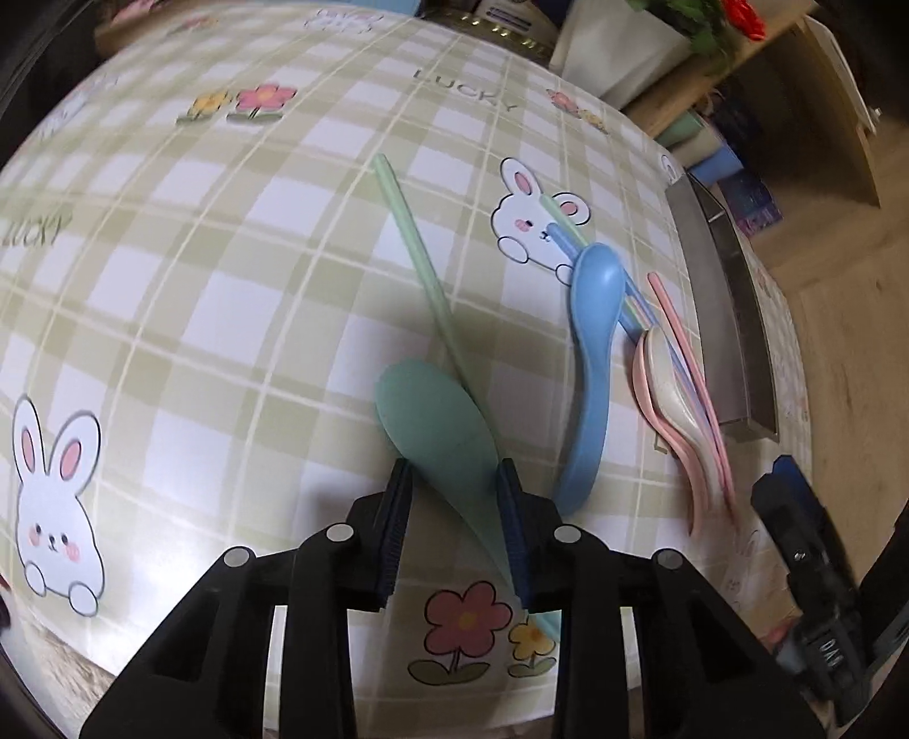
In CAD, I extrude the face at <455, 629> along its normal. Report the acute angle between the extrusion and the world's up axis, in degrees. 1
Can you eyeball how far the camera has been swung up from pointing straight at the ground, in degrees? 27
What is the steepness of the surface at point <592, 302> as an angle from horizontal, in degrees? 13
